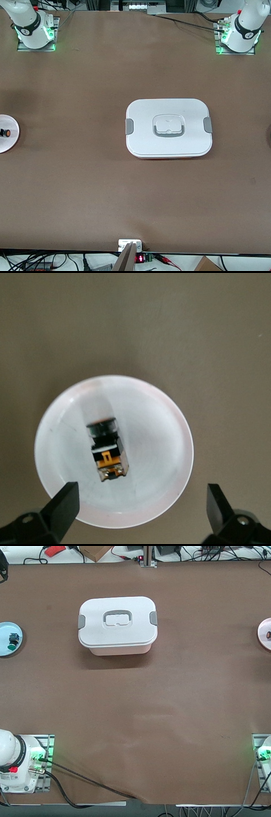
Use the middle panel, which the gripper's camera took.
How far ahead, along the approach direction, is the plate @ x=164, y=436 from the gripper fingers? (Unit: millimetres) Reply in plain English.
It's 110 mm.

Based on this wrist cam shot, is the plate @ x=164, y=436 left of where the TCP is now? Yes or no?
No

Along the hand's up/down axis, how far is the plate @ x=164, y=436 from the gripper's pointing line? (Unit: millimetres) Reply in plain English.
I'd say 14 mm up.

What is the projected distance from the fingertips to the orange switch @ x=106, y=450 along the approach direction? (Unit: millimetres) Reply in plain English.
Estimated 77 mm.

Which way must you shift to be aligned with the orange switch @ x=106, y=450: left or right? Reply in plain English.
The answer is left.

